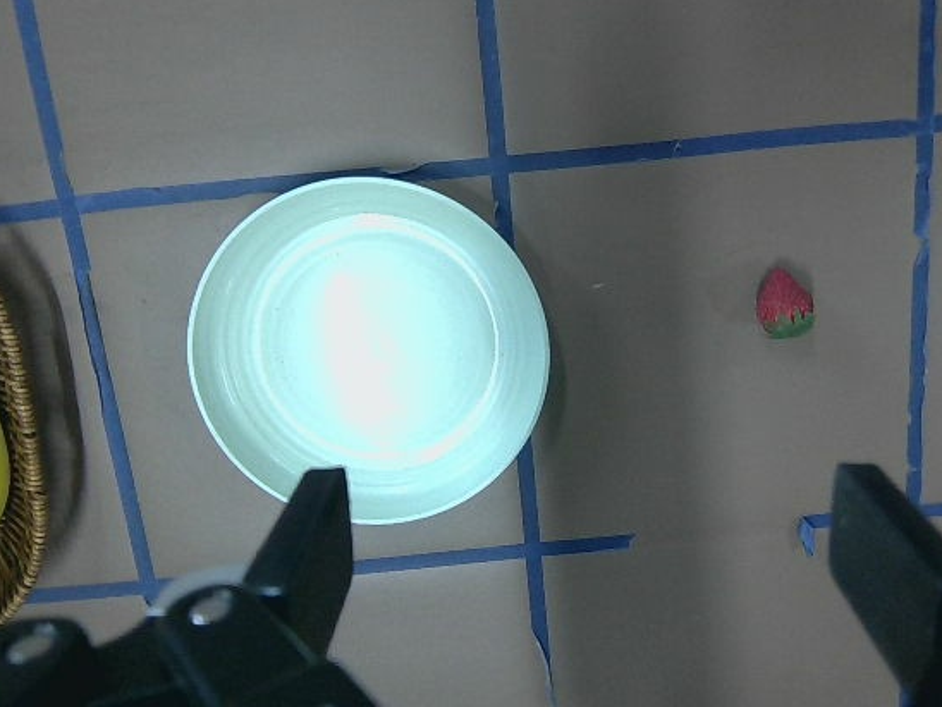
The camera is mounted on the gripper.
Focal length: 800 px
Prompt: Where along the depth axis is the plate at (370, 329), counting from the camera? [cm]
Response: Its depth is about 45.9 cm.

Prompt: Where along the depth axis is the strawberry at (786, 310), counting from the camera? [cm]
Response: Its depth is about 44.5 cm.

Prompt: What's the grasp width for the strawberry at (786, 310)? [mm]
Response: The strawberry at (786, 310): about 36 mm.

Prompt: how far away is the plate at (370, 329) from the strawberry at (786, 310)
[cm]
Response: 23.4 cm or so.

